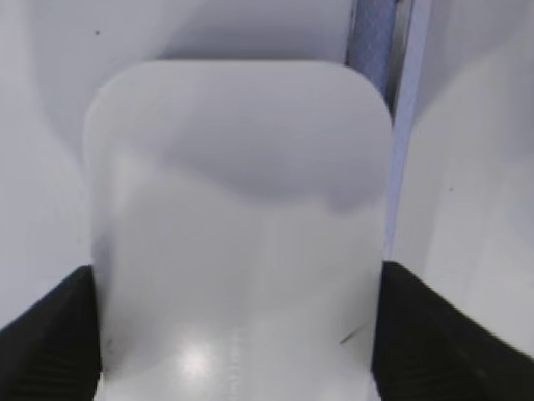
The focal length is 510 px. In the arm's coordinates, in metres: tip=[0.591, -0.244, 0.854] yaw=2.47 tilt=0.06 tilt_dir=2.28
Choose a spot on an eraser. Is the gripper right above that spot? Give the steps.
Eraser: at (238, 197)
Where the gripper would land: (235, 295)
Error right in the picture ≈ 0.001 m
Error up in the picture ≈ 0.030 m
Picture right, in the arm's axes = (cos(yaw), sin(yaw)) = (cos(2.47), sin(2.47)) = (-0.783, 0.622)
Picture up, in the arm's axes = (-sin(yaw), cos(yaw)) = (-0.622, -0.783)
Move = error right × picture right + error up × picture up = 0.001 × (-0.783, 0.622) + 0.030 × (-0.622, -0.783) = (-0.019, -0.023) m
New position = tip + move = (0.591, -0.244) + (-0.019, -0.023) = (0.572, -0.267) m
Length of the move = √((-0.019)² + (-0.023)²) = 0.030 m
Lined up (within 0.02 m)? 0.030 ≥ 0.02, so no
